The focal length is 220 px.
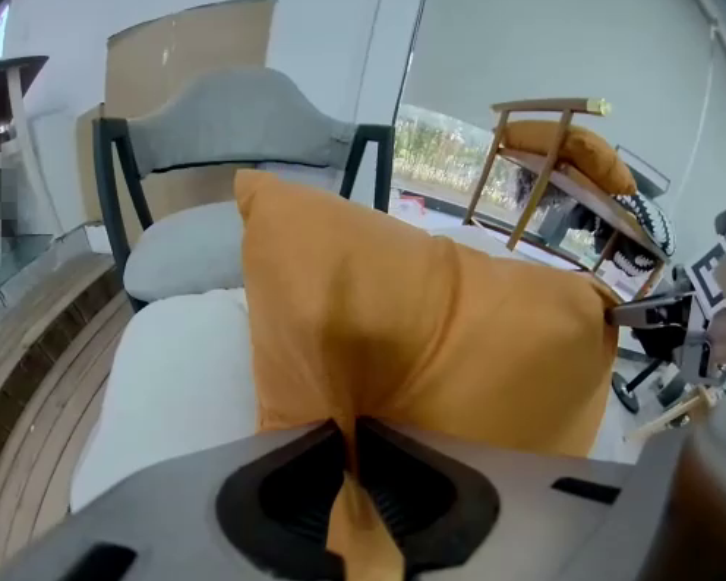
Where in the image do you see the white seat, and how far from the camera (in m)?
(171, 376), 0.162 m

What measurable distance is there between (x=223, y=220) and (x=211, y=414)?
0.306 meters

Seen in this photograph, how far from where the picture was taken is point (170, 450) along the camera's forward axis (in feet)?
0.429

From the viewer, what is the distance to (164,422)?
5.72 inches

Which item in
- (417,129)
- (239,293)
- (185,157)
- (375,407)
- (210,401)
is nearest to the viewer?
(375,407)

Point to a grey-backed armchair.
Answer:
[231,120]

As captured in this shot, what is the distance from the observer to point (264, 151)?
0.492m

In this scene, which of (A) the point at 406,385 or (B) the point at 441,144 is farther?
(B) the point at 441,144

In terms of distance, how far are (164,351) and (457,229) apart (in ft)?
1.455

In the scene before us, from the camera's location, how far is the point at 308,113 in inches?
18.13

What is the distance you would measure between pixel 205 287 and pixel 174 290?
3.6cm

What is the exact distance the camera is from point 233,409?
17.3 centimetres

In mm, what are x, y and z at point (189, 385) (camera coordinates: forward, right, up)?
(169, -172, -91)

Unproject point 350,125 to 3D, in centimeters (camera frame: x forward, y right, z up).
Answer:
(45.5, -2.4, 38.4)

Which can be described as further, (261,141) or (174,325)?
(261,141)

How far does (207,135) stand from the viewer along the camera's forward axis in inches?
15.31

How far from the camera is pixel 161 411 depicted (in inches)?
5.78

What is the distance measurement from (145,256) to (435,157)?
0.947 metres

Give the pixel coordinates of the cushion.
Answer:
[422,327]

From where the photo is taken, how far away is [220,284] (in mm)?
222
